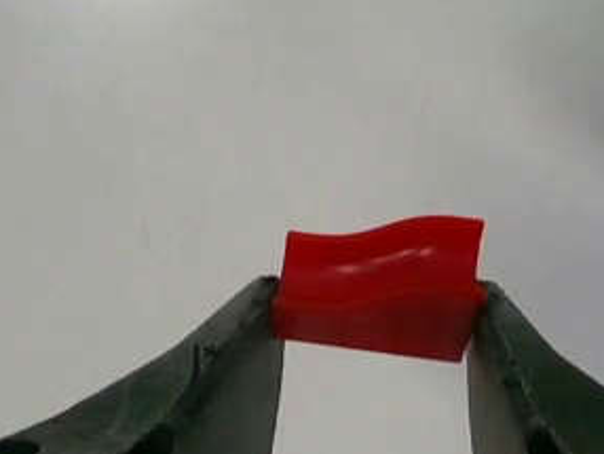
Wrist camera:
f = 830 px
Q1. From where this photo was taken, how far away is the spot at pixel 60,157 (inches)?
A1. 11.7

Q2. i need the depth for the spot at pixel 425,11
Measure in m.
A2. 0.257

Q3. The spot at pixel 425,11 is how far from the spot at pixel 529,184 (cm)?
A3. 6.9

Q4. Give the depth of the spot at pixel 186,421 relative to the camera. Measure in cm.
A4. 8.8

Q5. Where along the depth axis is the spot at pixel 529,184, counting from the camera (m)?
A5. 0.277

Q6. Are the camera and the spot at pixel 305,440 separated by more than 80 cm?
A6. no

